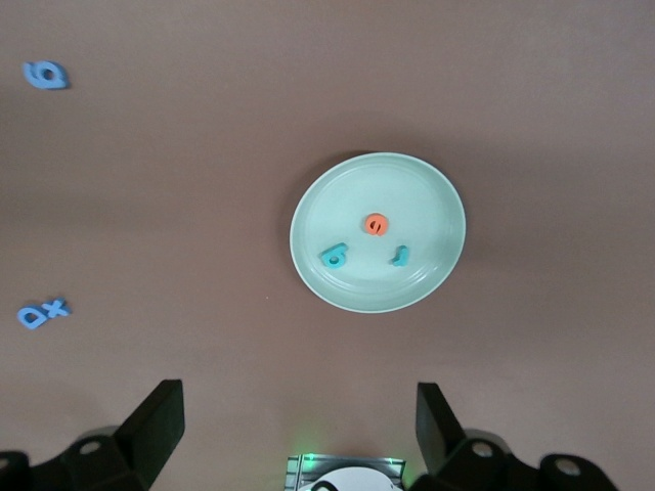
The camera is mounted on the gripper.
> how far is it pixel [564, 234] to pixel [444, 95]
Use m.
0.233 m
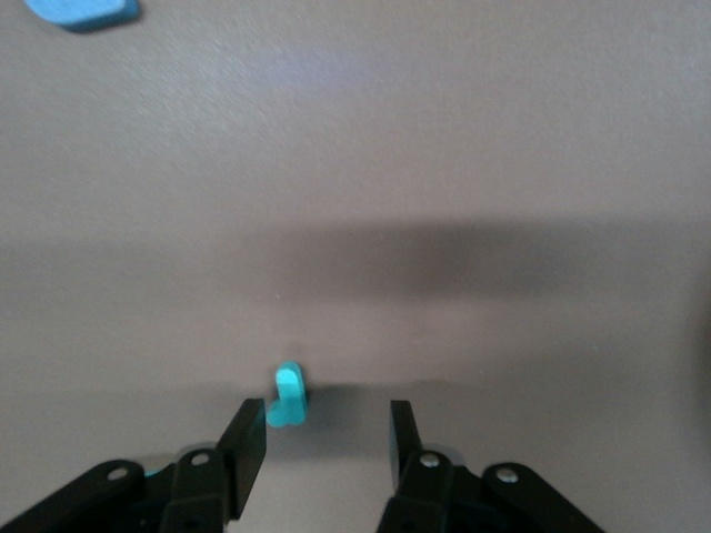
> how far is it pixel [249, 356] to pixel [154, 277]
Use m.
0.050 m
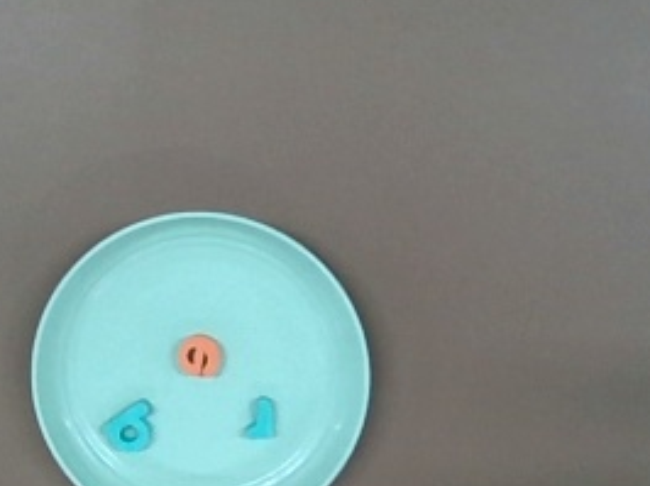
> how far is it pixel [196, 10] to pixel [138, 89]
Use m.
0.056 m
